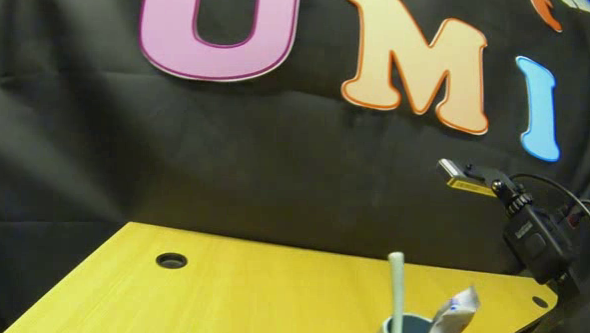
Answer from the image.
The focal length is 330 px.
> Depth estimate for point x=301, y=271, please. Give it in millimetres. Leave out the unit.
520
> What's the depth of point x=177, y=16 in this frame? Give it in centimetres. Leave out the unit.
48.2
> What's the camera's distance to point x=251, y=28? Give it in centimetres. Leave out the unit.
51.0
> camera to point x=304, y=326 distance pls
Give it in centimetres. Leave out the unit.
36.5
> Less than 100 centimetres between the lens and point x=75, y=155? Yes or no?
yes
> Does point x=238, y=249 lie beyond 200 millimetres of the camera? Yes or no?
yes
